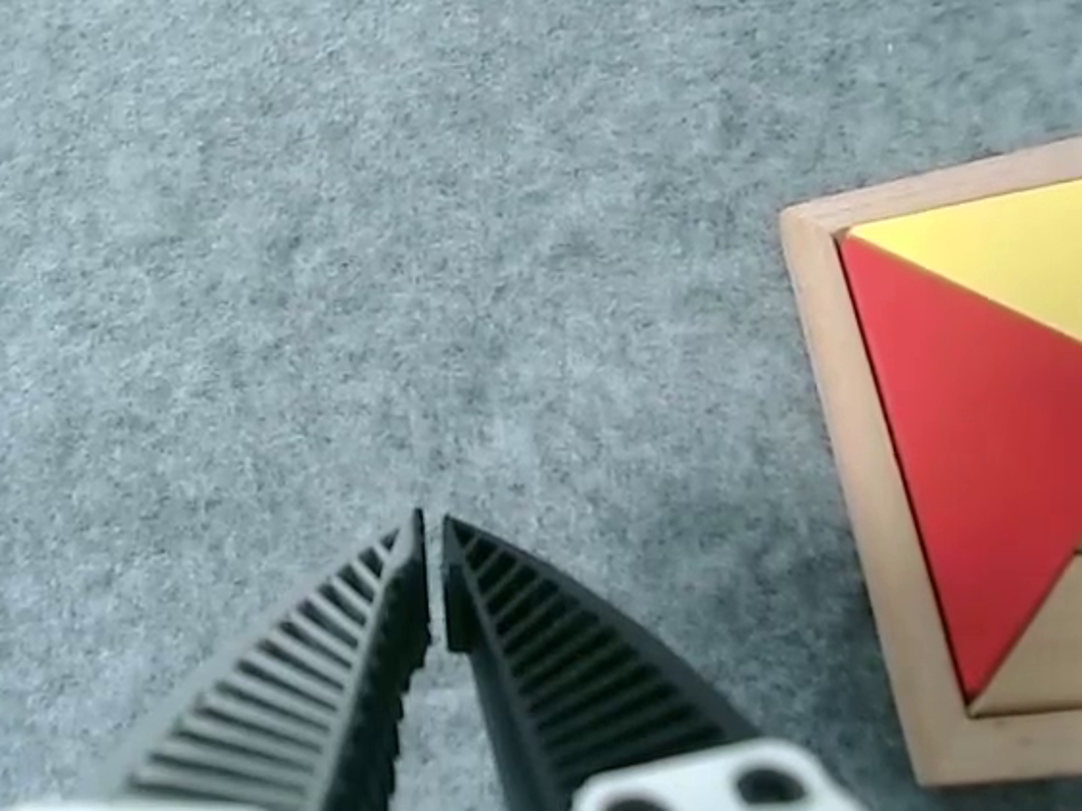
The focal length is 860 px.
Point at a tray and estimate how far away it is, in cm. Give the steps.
Position in the image: (873, 510)
Opposite edges: (959, 166), (1012, 779)
Size in the image = √((1012 − 959)² + (779 − 166)²) = 615 px
True size ≈ 12.0 cm
Depth = focal length × true size ÷ size in the image = 860 × 12.0 ÷ 615 = 16.8 cm
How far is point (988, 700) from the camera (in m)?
0.142
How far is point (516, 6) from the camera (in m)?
0.250
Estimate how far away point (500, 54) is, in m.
0.245
